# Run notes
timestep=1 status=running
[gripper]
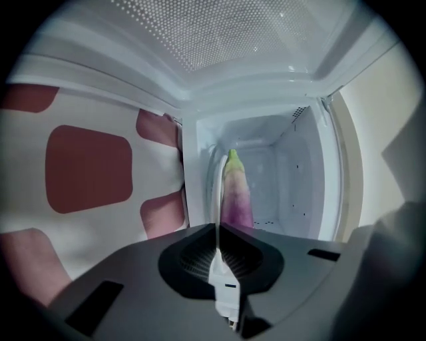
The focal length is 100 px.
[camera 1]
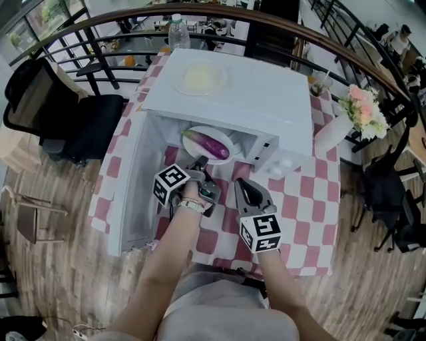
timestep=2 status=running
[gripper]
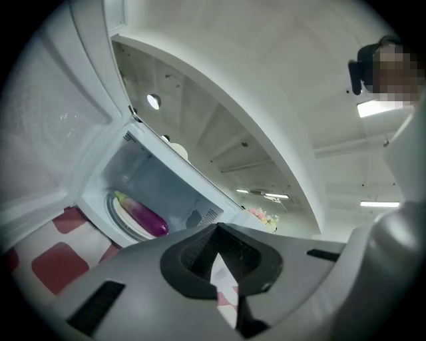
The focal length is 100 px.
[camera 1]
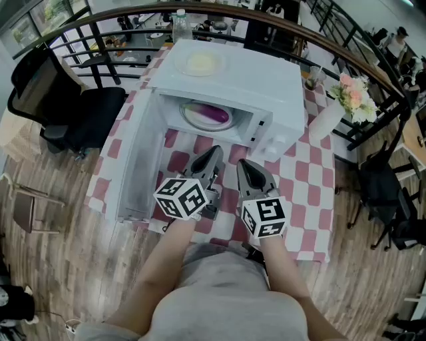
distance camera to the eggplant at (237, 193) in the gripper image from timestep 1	12.9 centimeters.
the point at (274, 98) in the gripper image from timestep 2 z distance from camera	149.7 centimeters.
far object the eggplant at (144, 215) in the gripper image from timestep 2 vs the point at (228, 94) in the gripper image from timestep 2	The point at (228, 94) in the gripper image from timestep 2.
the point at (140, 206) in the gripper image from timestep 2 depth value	21.6 centimeters.
